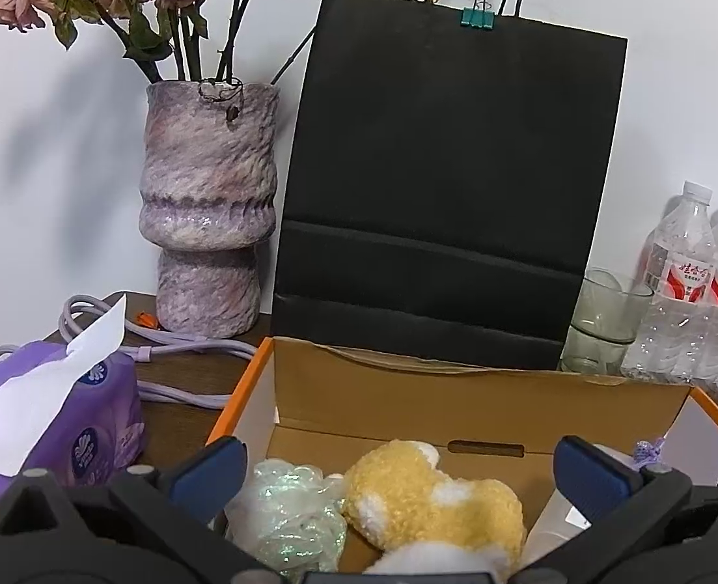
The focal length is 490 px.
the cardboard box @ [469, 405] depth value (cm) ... 32.1
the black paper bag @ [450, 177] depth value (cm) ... 36.6
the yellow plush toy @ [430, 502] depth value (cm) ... 21.0
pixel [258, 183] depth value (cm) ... 41.3
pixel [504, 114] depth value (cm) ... 34.6
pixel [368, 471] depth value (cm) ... 23.7
